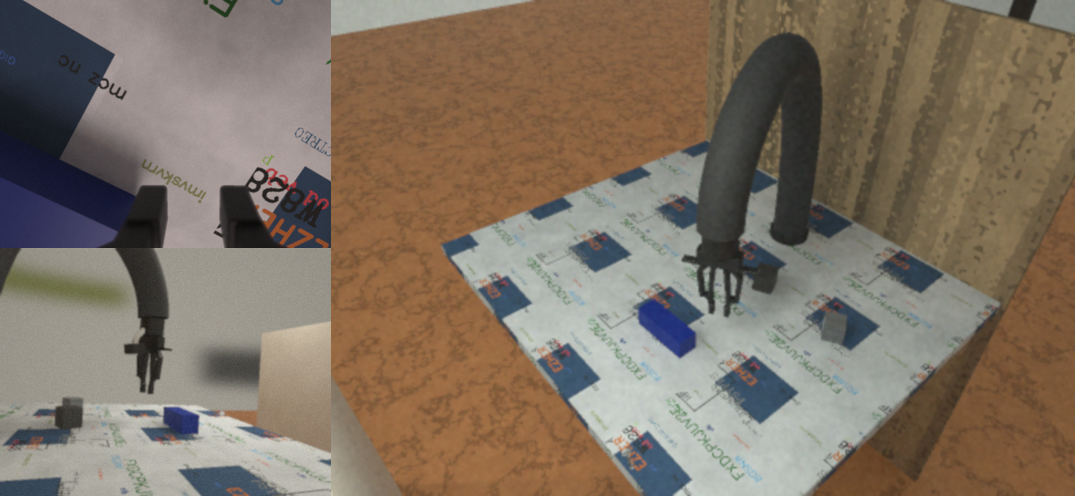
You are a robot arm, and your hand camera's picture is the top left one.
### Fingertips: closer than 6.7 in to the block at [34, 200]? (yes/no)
Yes.

